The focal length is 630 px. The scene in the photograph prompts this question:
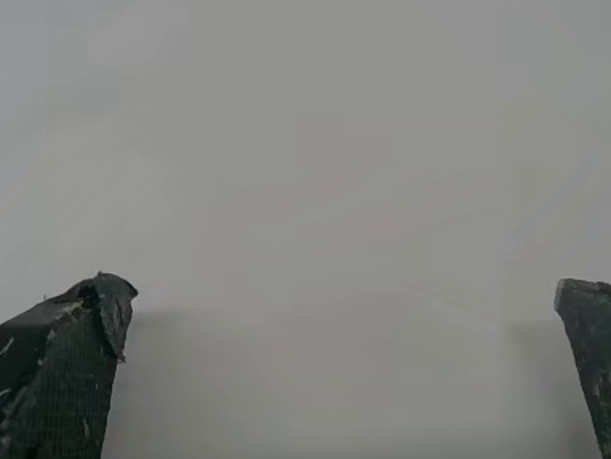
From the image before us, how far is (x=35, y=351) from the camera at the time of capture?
0.228ft

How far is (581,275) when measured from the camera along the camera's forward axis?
120 mm

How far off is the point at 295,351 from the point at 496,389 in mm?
35

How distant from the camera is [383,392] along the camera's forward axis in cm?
10.7

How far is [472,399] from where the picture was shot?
0.343 ft

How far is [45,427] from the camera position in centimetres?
6.9

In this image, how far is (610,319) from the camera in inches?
3.40

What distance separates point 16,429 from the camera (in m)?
0.063

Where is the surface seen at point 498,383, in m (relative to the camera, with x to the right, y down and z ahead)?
(0.032, 0.026, 0.106)

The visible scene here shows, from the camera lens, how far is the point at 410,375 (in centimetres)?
10.9

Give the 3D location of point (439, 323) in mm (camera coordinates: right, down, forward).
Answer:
(24, 17, 115)

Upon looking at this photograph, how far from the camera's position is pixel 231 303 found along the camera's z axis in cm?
11.6

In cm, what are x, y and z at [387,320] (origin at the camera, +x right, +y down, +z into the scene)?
(1.5, 1.7, 11.6)

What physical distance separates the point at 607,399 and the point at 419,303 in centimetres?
3.9
